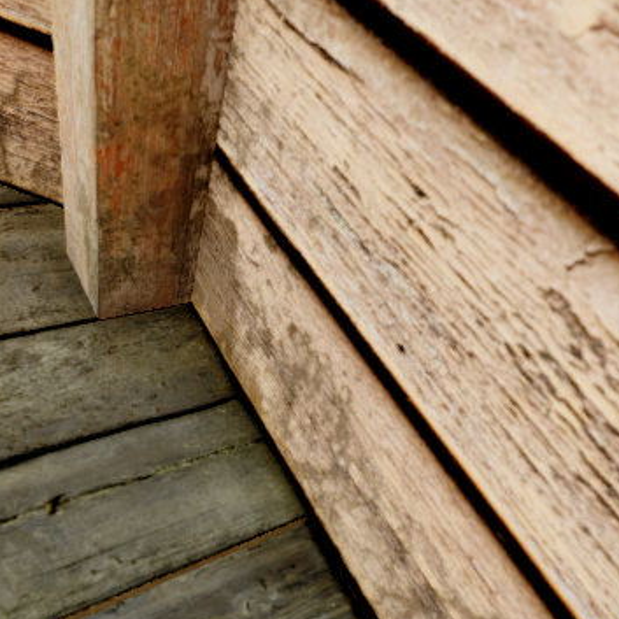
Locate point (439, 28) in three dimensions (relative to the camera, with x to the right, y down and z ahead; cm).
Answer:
(10, -21, 48)

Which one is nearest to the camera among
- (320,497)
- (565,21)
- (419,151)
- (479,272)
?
(565,21)

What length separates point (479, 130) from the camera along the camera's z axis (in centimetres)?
46

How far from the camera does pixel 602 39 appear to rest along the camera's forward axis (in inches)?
15.1

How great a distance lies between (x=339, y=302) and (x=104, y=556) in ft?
1.40

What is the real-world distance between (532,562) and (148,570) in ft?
1.47

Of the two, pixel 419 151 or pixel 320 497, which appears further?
pixel 320 497

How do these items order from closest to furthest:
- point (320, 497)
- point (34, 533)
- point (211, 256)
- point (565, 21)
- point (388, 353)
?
point (565, 21), point (388, 353), point (34, 533), point (320, 497), point (211, 256)

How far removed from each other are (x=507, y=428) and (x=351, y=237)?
0.25 metres

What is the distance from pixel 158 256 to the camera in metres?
0.91

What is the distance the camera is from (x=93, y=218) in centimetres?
81

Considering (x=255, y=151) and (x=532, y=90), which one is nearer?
(x=532, y=90)

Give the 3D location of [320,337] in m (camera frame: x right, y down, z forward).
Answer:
(0.01, 0.04, 0.69)

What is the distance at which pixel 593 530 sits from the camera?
0.42 m

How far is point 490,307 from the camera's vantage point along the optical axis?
0.48 m

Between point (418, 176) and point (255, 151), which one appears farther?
point (255, 151)

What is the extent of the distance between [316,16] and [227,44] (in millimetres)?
179

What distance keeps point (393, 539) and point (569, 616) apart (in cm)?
22

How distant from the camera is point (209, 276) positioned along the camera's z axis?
0.93m

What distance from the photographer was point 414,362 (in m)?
0.56

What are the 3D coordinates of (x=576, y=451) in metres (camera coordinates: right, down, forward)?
(0.20, 0.11, 0.43)

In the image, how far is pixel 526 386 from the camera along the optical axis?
458mm

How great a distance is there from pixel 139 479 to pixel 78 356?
0.24 m
